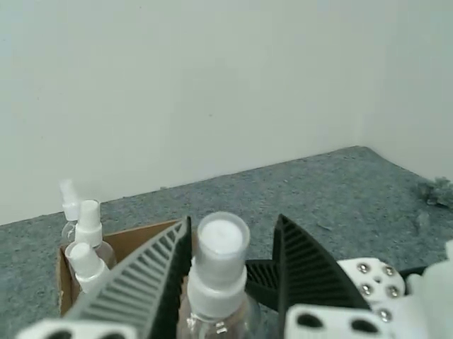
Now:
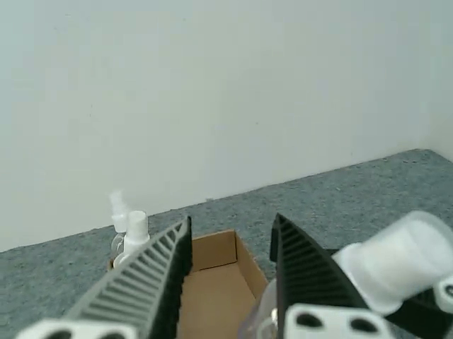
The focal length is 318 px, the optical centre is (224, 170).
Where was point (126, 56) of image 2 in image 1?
[80, 41]
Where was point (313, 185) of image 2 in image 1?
[262, 176]
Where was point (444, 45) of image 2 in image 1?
[386, 52]
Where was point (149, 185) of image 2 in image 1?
[102, 172]
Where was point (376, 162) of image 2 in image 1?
[321, 157]
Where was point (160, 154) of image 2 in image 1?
[113, 141]
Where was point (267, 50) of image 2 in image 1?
[224, 45]
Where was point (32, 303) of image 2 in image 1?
out of view
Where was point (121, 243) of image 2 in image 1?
[72, 231]
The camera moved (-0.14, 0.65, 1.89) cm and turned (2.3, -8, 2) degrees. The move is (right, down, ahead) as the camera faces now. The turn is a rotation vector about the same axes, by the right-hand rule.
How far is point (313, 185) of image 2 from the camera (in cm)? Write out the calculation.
Match in image 1: (262, 176)
Lens distortion: small
Corrected for the turn = (262, 176) rotated by (-2.3, 8, -2) degrees = (309, 187)
Shift in x = 309 − 313 = -4 px, too small to triangulate
Depth ≈ 62.6 cm
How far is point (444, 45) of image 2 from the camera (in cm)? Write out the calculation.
Match in image 1: (386, 52)
Lens distortion: small
Corrected for the turn = (386, 52) rotated by (-2.3, 8, -2) degrees = (439, 50)
Shift in x = 439 − 444 = -5 px, too small to triangulate
Depth ≈ 68.3 cm
